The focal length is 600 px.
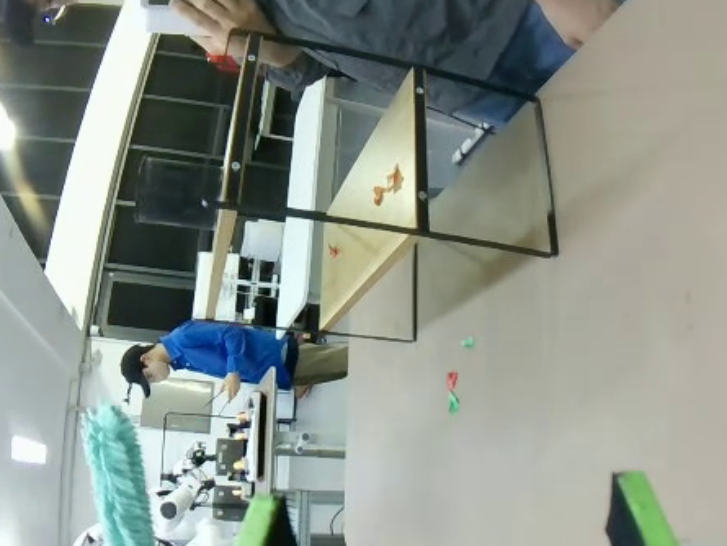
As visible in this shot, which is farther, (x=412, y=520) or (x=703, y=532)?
(x=412, y=520)

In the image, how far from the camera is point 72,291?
4.816 metres

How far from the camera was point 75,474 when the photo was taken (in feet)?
14.977

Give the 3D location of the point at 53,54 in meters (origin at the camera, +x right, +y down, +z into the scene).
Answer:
(-3.123, -2.278, 5.236)

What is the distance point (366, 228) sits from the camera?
2.080ft

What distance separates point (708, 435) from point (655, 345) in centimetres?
9.5

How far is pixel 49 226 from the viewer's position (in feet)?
16.009

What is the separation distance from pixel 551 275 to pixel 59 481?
4980 millimetres

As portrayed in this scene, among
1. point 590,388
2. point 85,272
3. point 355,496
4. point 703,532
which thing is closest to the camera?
point 703,532

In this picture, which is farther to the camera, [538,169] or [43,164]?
[43,164]

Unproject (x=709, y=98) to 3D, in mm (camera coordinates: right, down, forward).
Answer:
(279, -148, 416)

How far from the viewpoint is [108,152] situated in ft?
16.997

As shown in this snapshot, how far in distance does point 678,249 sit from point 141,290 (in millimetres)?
5190

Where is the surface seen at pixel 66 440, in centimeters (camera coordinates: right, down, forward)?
(-258.5, 139.5, 458.1)

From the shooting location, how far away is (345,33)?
29.00 inches

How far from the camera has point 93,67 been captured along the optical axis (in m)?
5.327

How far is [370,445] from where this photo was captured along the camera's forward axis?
1134 mm

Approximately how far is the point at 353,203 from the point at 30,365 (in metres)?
3.799

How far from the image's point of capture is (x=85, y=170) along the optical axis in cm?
508.4

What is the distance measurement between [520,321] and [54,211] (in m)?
5.230

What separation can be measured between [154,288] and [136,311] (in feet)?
0.860

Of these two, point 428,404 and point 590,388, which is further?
point 428,404

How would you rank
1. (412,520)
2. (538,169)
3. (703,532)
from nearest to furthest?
1. (703,532)
2. (538,169)
3. (412,520)
